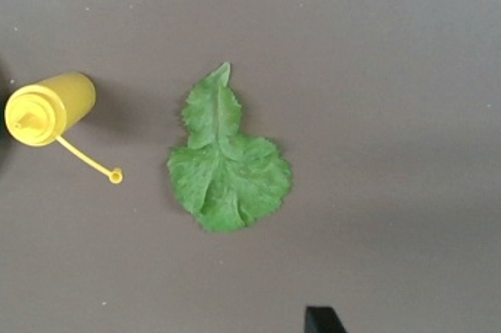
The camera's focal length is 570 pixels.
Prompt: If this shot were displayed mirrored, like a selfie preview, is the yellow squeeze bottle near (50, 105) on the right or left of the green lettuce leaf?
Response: right

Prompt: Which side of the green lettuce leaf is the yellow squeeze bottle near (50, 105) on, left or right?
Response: left

